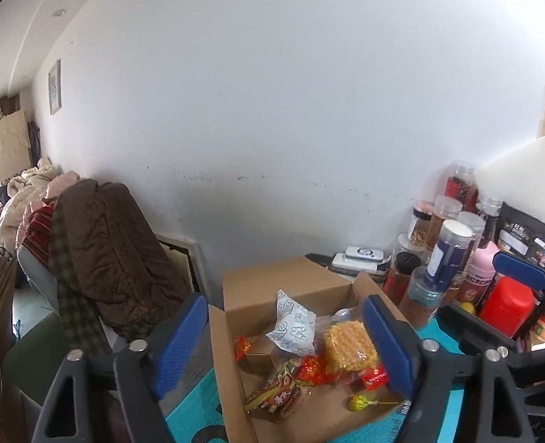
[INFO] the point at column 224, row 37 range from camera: 20 inches
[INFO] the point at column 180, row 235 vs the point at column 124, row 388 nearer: the point at column 124, row 388
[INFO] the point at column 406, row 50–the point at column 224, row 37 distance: 18 inches
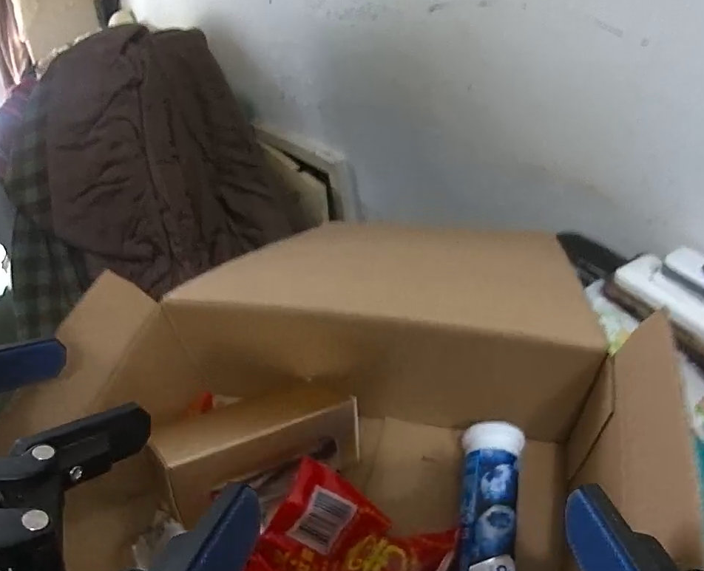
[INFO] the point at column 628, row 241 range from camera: 14 inches
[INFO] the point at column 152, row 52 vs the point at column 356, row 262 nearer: the point at column 356, row 262
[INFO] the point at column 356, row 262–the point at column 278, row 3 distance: 25 inches
